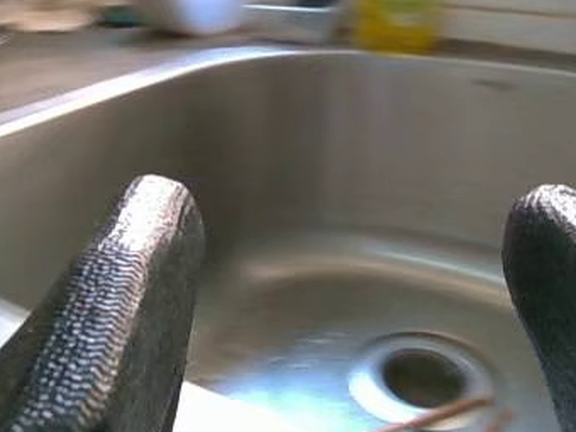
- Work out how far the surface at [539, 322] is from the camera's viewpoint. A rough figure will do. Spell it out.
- Four inches.
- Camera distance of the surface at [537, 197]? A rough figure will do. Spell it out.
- Four inches.
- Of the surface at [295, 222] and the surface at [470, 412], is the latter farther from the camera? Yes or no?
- No.
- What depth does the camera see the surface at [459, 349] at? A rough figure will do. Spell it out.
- Twenty-one inches.
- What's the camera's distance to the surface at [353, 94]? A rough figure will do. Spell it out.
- Twenty-three inches.
